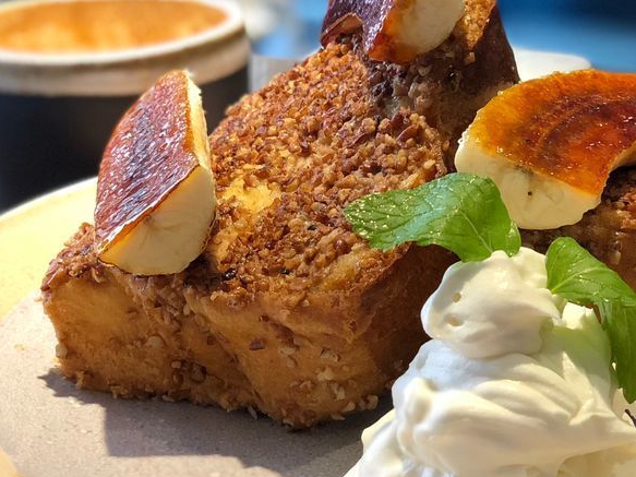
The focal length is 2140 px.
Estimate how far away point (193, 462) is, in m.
0.42
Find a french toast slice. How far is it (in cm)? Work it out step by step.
Position in the image: (289, 238)
Edges: (112, 393), (503, 28)
Apparent span = √((503 − 112)² + (393 − 28)²) = 535 px
True span ≈ 11.1 cm
Depth = focal length × true span / apparent span = 2140 × 11.1 / 535 = 44.4 cm
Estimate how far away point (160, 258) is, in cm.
43.2
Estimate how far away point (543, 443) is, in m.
0.37
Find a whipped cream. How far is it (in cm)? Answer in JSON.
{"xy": [505, 429], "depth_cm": 36.8}
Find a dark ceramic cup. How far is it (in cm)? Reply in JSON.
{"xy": [78, 78], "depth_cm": 56.0}
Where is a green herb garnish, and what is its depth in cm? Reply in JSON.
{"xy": [495, 231], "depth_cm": 39.7}
